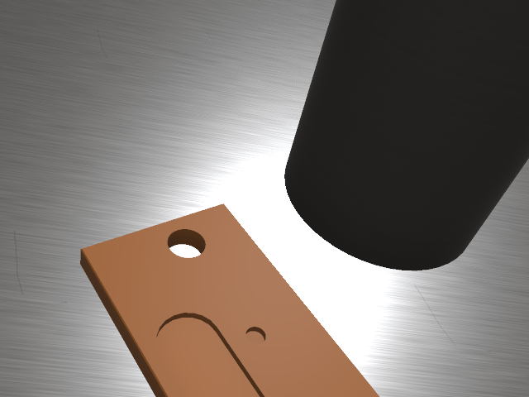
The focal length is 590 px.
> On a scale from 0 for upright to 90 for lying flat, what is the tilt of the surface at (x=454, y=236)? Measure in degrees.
1
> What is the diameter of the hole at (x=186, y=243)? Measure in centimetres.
2
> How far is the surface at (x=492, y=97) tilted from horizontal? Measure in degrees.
90
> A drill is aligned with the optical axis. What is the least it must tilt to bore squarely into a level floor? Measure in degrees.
48
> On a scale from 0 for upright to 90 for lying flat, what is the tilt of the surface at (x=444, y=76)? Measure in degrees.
0
